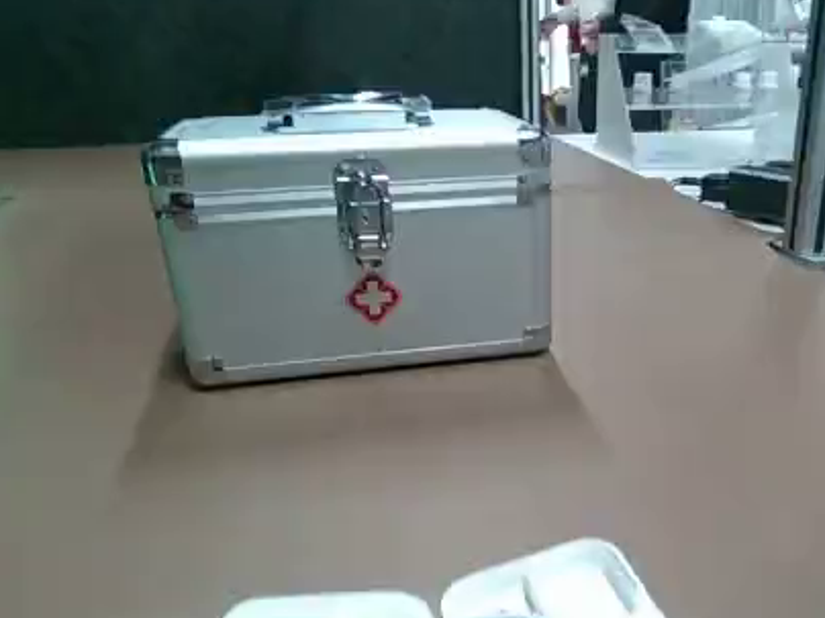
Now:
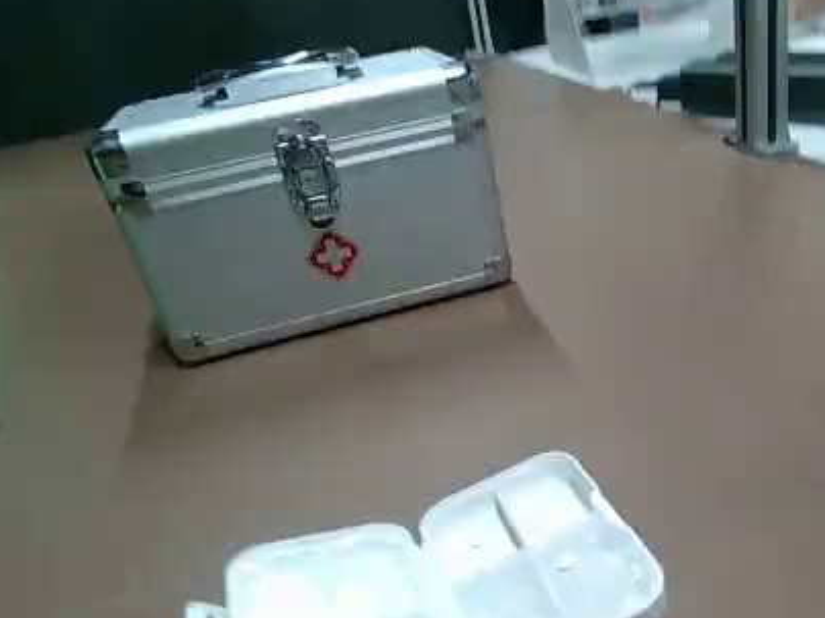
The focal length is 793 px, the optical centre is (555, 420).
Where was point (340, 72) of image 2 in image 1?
[409, 118]
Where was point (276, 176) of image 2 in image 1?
[330, 209]
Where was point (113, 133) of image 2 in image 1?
[172, 141]
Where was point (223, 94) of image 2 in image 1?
[289, 121]
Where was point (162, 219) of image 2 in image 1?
[205, 235]
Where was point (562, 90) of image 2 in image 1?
[609, 174]
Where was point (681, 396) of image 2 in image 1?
[725, 497]
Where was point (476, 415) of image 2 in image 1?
[505, 486]
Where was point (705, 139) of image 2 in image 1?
[751, 240]
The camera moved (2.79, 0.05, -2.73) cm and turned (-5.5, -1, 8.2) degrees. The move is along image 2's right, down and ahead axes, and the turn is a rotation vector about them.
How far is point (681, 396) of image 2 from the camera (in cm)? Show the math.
In image 1: (725, 497)
Lens distortion: small
With the camera's turn undone = (725, 497) rotated by (5.5, 1, -8.2) degrees = (743, 395)
Shift in x = 743 − 681 = 62 px
Pixels from centre = 743 − 555 = 188 px
Depth = (focal length × move right − pixels from centre × move ahead) / shift = (793 × 2.79 − 188 × (-2.73)) / 62 = (2212.47 − (-513.24)) / 62 = 2725.71 / 62 = 44.0 cm
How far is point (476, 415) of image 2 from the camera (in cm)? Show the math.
In image 1: (505, 486)
Lens distortion: small
With the camera's turn undone = (505, 486) rotated by (5.5, 1, -8.2) degrees = (523, 415)
Shift in x = 523 − 476 = 47 px
Pixels from centre = 523 − 555 = -32 px
Depth = (focal length × move right − pixels from centre × move ahead) / shift = (793 × 2.79 − (-32) × (-2.73)) / 47 = (2212.47 − 87.36) / 47 = 2125.11 / 47 = 45.2 cm
